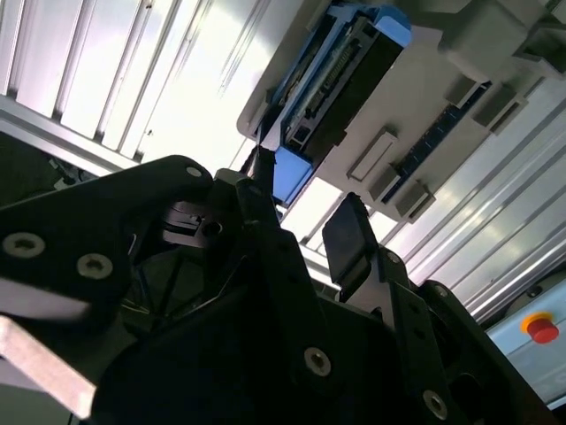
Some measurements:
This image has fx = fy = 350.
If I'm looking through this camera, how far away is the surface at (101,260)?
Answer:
68 millimeters
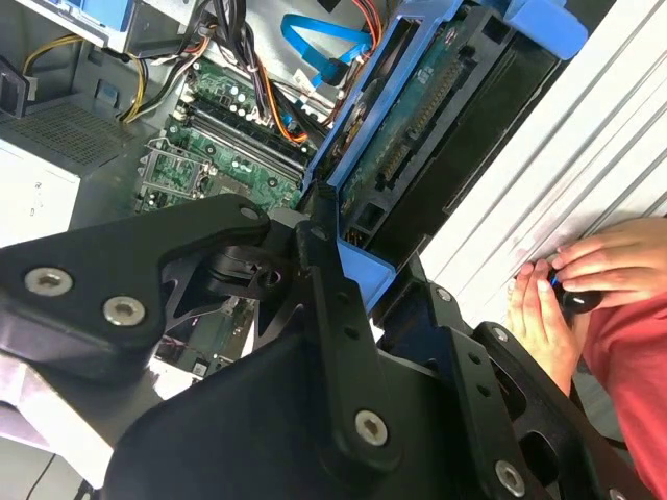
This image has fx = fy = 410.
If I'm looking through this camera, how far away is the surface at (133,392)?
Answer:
69 millimeters
